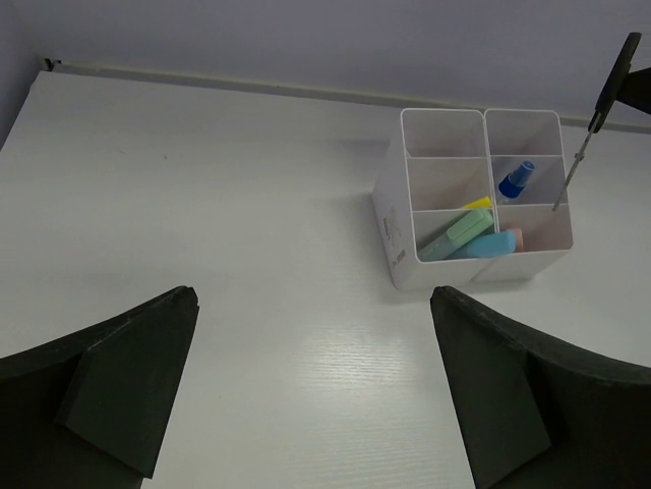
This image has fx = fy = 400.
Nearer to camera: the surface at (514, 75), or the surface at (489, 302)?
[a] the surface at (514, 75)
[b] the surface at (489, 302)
b

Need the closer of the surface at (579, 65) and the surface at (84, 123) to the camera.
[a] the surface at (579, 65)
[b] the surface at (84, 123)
b

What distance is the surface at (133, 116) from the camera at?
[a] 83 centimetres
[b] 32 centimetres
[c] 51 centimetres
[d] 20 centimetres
c

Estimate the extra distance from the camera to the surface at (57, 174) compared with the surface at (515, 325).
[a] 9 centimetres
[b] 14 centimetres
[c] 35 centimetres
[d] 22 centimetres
c

